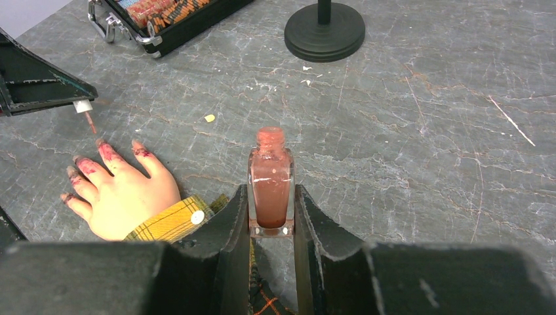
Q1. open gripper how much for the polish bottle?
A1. Best guess: 19 mm.

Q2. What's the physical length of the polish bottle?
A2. It comes to about 48 mm.

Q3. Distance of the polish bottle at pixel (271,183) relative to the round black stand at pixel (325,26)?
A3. Looks like 325 mm.

